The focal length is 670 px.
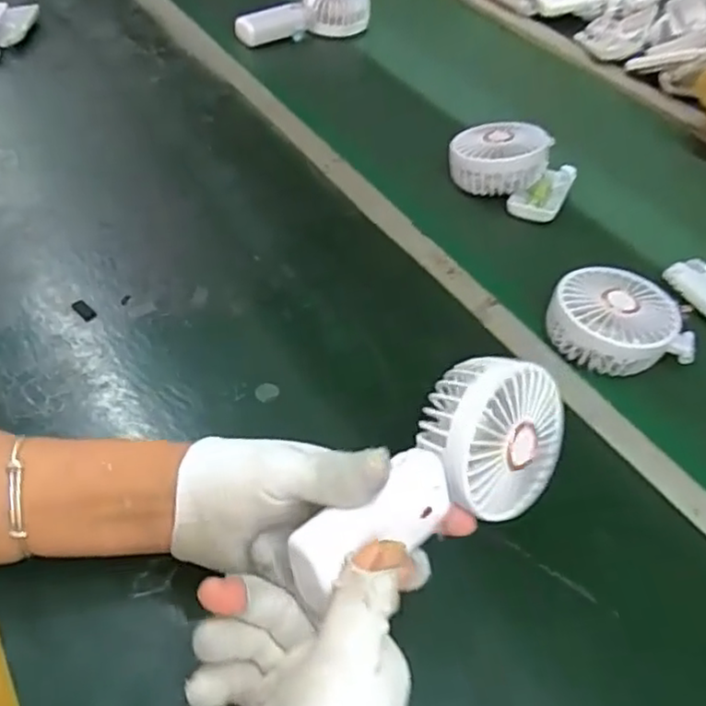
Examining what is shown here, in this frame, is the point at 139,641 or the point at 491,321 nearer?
the point at 139,641

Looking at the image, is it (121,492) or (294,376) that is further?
(294,376)

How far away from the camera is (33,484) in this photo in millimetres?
338

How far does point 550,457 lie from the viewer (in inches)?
15.92

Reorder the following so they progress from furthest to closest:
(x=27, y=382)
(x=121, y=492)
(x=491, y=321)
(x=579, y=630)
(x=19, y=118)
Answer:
(x=19, y=118) → (x=491, y=321) → (x=27, y=382) → (x=579, y=630) → (x=121, y=492)

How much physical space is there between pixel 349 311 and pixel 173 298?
0.461 ft

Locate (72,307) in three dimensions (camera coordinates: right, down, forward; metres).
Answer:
(-0.222, -0.036, 0.511)

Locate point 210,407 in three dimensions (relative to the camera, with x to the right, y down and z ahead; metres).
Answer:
(-0.102, 0.039, 0.465)

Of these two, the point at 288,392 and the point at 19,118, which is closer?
the point at 288,392

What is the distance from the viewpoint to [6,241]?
56.3 centimetres

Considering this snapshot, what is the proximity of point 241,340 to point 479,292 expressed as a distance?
20.9 cm

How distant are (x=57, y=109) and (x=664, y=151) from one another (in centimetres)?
67.5

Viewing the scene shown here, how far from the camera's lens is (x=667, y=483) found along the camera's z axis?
0.46 m

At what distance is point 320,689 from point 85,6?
0.92 metres

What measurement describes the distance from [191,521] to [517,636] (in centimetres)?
19.1

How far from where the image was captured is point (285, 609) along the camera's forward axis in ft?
1.04

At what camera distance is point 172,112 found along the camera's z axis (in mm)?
713

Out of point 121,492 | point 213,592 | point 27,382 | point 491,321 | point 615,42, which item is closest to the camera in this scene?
point 213,592

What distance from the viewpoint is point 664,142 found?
81.1cm

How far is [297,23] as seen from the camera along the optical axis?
88.0cm

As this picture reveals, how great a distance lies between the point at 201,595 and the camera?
29.9 cm

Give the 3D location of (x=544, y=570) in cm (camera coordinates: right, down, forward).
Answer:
(11.0, 12.8, 39.8)

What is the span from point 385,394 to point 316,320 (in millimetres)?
86
